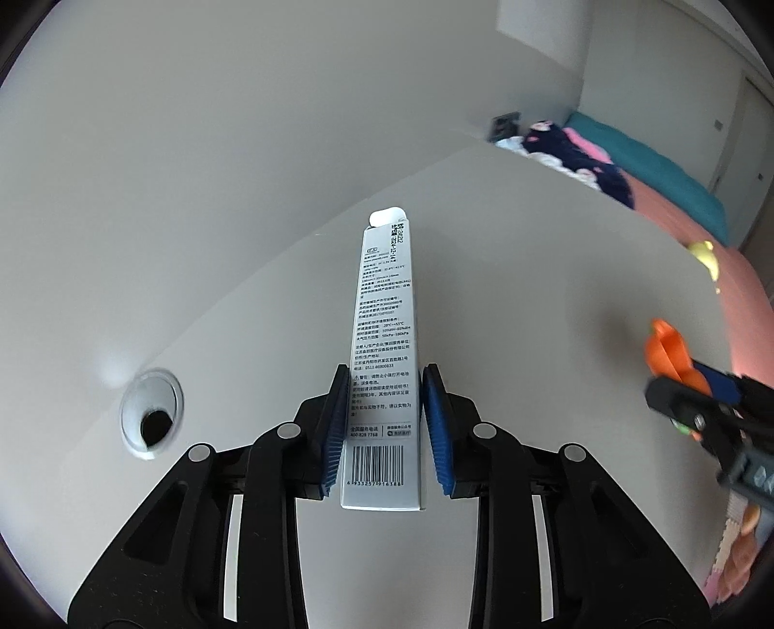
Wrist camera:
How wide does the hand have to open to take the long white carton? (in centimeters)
3
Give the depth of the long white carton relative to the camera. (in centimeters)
9
